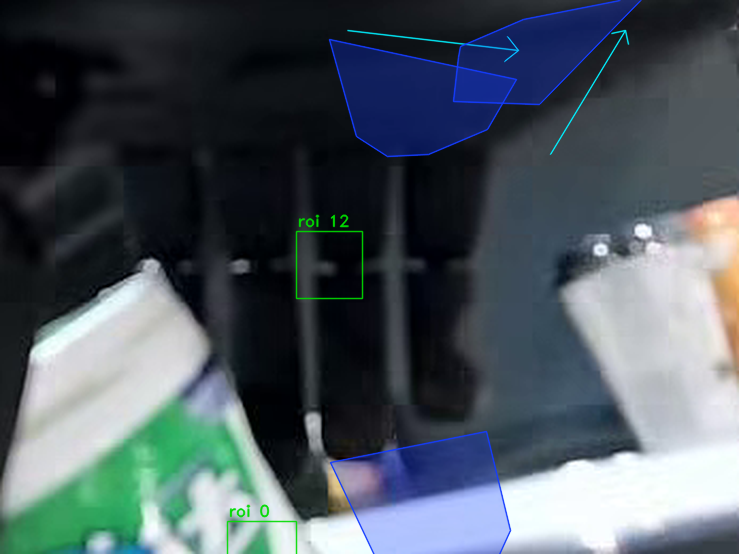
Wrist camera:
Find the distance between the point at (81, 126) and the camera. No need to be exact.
The depth is 7 cm.
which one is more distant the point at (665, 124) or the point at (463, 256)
That would be the point at (665, 124).
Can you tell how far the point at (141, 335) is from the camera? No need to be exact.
The point at (141, 335) sits about 8 cm away.
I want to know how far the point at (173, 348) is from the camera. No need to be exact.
The camera is 9 cm from the point at (173, 348).
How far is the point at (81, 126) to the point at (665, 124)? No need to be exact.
Straight line: 61 cm.
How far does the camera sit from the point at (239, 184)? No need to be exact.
It's roughly 11 cm from the lens.
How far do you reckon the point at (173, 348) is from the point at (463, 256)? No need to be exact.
About 6 cm.
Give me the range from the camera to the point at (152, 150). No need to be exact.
Somewhere near 10 cm.
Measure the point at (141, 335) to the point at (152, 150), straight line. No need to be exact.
It comes to 4 cm.
